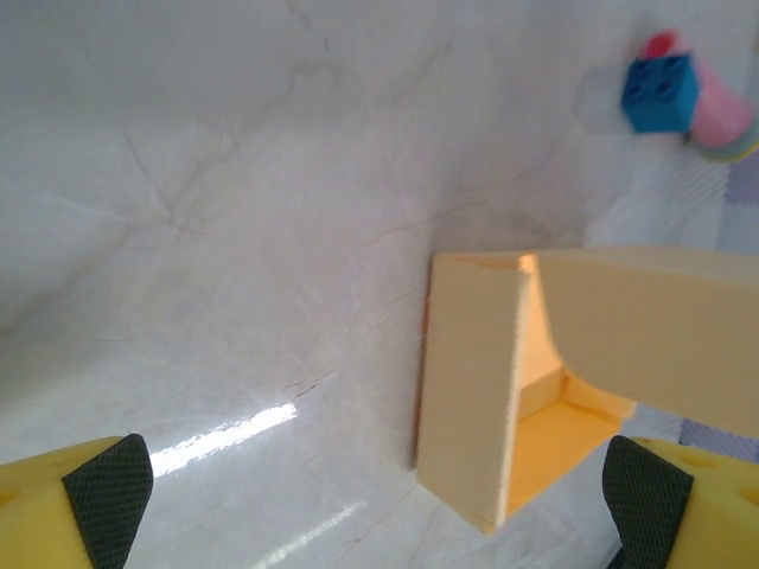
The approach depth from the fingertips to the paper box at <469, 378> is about 8 centimeters.
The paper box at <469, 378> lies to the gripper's right.
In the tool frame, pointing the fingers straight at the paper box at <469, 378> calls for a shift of 4 centimeters to the right and 4 centimeters down.
